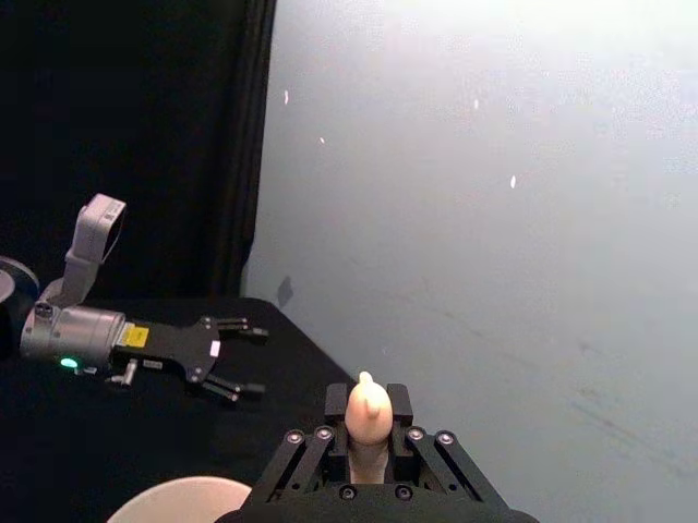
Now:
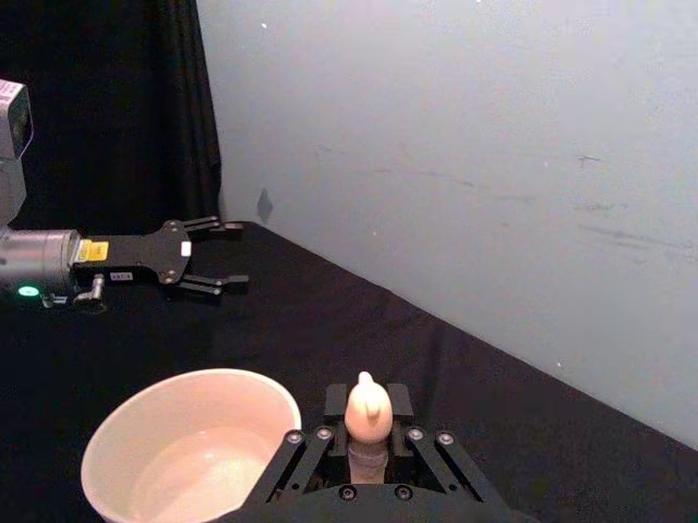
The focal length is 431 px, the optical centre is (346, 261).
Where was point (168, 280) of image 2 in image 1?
[194, 378]
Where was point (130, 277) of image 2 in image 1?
[159, 366]
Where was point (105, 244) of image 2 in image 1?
[145, 331]
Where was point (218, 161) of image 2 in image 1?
[251, 238]
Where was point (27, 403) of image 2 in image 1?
[30, 463]
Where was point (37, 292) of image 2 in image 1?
[76, 365]
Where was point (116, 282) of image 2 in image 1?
[146, 368]
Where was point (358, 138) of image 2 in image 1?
[386, 262]
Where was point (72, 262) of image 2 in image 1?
[114, 344]
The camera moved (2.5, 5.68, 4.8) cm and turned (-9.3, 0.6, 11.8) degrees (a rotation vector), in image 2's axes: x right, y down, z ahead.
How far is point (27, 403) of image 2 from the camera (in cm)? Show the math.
In image 1: (30, 463)
Lens distortion: small
Corrected for the turn = (30, 463) rotated by (9.3, -0.6, -11.8) degrees = (84, 440)
Parallax in x = 84 - 27 = 57 px
Pixels from centre = 84 - 346 = -262 px
Depth = (focal length * move right - pixels from centre * move ahead) / parallax = (431 * 2.5 - (-262) * 4.8) / 57 = (1077.5 - (-1257.6)) / 57 = 2335.1 / 57 = 41.0 cm
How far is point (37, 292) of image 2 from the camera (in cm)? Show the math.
In image 1: (76, 365)
Lens distortion: small
Corrected for the turn = (76, 365) rotated by (9.3, -0.6, -11.8) degrees = (99, 345)
Parallax in x = 99 - 37 = 62 px
Pixels from centre = 99 - 346 = -247 px
Depth = (focal length * move right - pixels from centre * move ahead) / parallax = (431 * 2.5 - (-247) * 4.8) / 62 = (1077.5 - (-1185.6)) / 62 = 2263.1 / 62 = 36.5 cm
